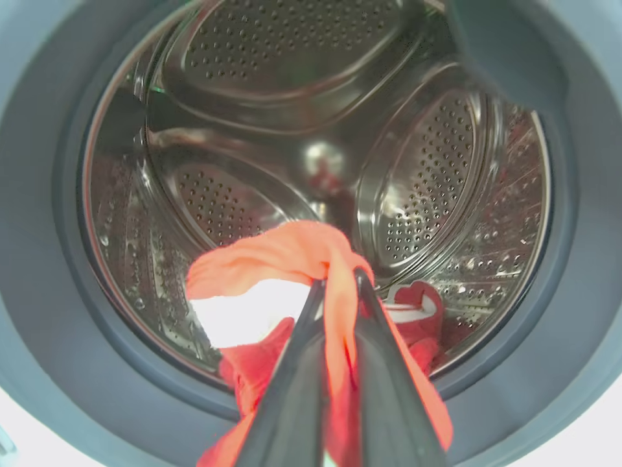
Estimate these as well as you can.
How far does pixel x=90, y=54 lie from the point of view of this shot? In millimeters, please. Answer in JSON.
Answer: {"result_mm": 149}
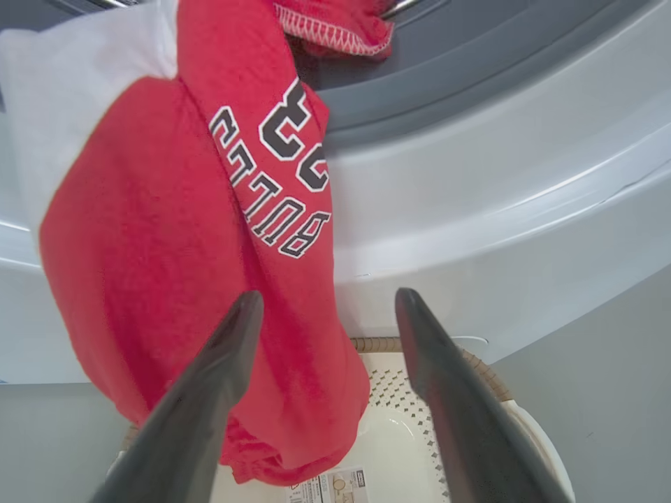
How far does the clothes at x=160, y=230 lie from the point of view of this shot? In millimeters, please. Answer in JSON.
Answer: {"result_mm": 135}
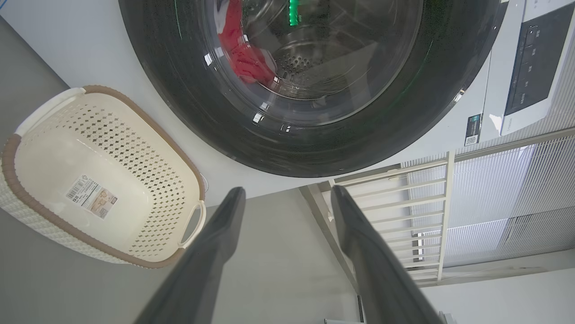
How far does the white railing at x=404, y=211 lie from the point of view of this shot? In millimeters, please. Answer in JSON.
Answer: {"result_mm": 1913}
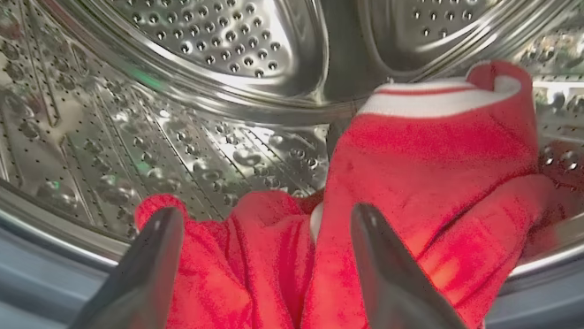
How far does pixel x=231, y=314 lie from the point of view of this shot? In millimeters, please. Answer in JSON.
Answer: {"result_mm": 140}
